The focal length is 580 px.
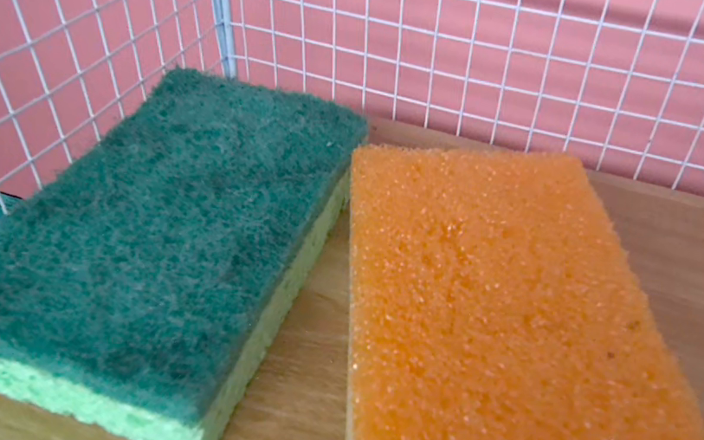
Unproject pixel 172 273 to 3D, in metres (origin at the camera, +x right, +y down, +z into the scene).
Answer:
(-0.040, 0.012, 0.131)

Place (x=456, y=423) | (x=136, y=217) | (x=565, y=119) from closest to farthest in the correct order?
(x=456, y=423), (x=136, y=217), (x=565, y=119)

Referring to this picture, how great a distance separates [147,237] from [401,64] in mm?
248

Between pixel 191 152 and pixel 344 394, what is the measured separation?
7.8 centimetres

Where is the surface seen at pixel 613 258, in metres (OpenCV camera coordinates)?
(0.063, 0.009, 0.138)

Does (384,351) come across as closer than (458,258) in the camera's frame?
Yes

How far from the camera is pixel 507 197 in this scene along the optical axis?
0.16m

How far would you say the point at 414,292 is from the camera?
5.05 inches

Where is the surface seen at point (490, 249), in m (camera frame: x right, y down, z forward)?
(0.033, 0.007, 0.139)

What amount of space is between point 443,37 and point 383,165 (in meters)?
0.20

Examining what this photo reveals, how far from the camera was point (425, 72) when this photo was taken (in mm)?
360

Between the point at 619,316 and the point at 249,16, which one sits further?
the point at 249,16

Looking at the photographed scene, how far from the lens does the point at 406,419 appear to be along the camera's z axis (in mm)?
104

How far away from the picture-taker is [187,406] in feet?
0.35

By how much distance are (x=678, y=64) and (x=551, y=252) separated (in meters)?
0.22

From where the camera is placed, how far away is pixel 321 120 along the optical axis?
184 millimetres

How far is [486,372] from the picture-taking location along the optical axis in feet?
0.37

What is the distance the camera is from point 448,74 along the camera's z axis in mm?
352

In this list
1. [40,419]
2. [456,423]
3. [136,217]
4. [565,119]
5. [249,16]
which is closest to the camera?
[456,423]

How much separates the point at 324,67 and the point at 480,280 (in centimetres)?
27.5

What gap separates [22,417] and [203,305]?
45mm

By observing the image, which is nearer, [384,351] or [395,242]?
[384,351]

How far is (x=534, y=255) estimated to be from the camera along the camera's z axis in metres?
0.14
